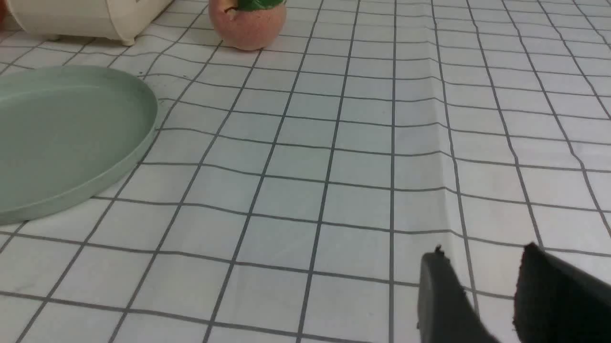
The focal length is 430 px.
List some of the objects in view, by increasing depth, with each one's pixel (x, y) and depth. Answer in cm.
- green plate: [68, 134]; 34.9 cm
- peach: [242, 30]; 43.2 cm

